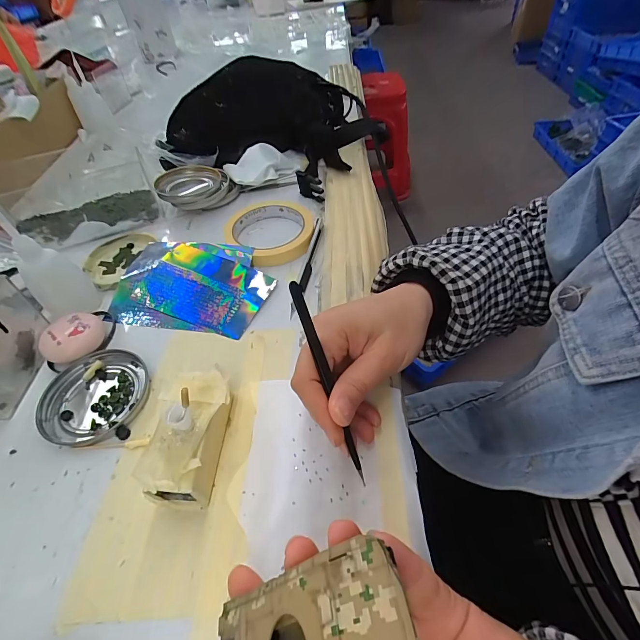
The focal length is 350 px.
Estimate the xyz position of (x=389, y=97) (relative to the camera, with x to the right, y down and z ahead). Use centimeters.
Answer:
(31.3, -100.3, 157.9)

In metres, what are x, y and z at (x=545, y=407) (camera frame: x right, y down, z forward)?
(0.158, 0.062, 0.247)

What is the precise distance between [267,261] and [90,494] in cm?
23.8

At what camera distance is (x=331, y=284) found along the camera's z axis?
33.5 centimetres

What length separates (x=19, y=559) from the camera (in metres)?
0.210

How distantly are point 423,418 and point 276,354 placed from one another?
0.718ft

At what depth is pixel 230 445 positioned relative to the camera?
245 millimetres

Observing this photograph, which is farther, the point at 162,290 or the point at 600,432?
the point at 162,290

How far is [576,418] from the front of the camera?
0.733 feet

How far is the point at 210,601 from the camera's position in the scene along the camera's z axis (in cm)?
19.1

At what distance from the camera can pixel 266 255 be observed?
0.355 m

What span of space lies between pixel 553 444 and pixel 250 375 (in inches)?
8.85

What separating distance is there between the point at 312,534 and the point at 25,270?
304 mm

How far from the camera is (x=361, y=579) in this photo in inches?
4.37

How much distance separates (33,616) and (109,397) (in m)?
0.131

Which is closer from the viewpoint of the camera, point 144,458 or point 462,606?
point 462,606

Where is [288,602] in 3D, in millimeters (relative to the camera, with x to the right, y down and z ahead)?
(-11, 103, 128)

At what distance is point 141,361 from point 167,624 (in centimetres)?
18.1

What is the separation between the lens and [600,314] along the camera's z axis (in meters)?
0.210

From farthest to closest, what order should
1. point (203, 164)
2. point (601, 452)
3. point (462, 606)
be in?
point (203, 164) → point (601, 452) → point (462, 606)

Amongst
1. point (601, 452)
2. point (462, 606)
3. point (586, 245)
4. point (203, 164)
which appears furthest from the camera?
point (203, 164)

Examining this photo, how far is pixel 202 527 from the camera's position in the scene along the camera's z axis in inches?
8.44

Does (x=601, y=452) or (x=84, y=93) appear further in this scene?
(x=84, y=93)
